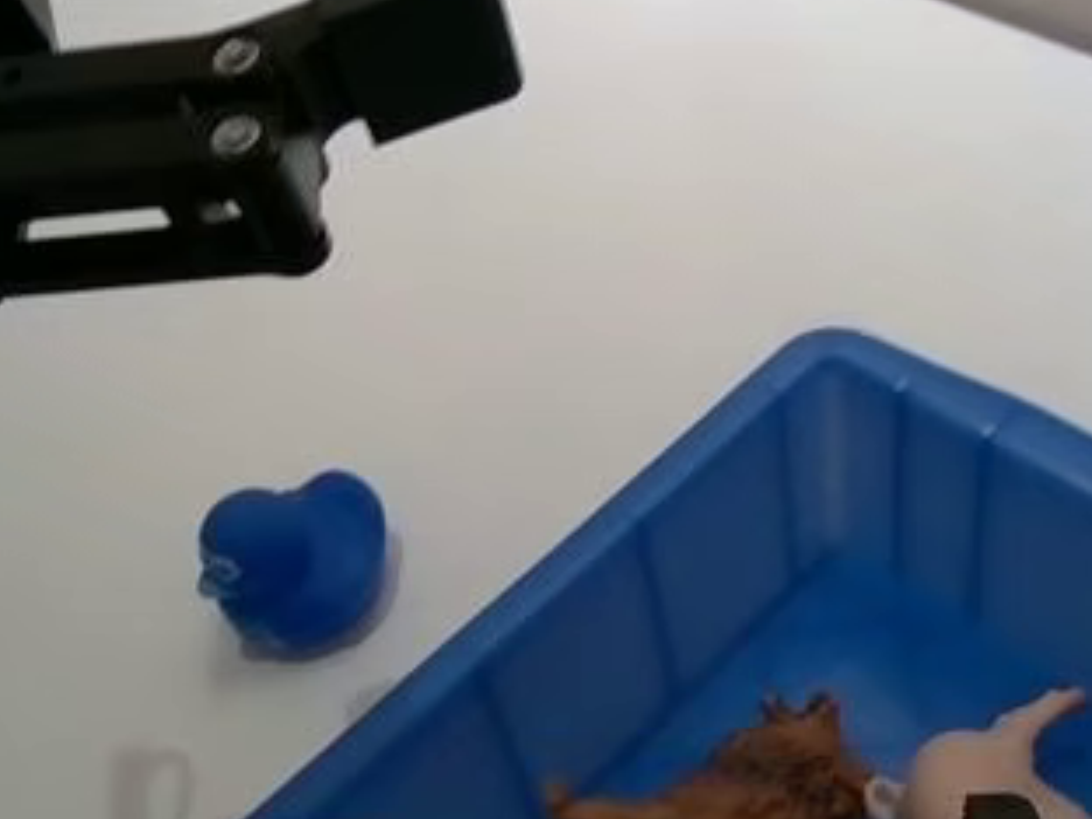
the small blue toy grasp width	48 millimetres
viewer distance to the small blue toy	351 millimetres
